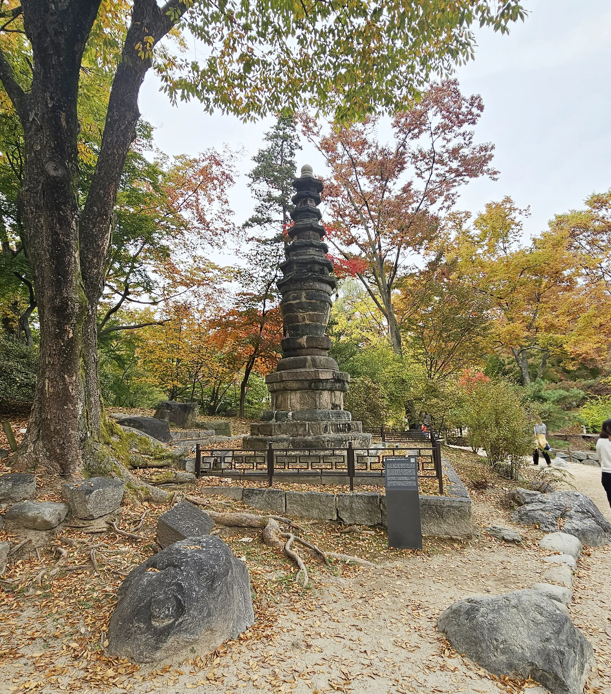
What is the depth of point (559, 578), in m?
4.383
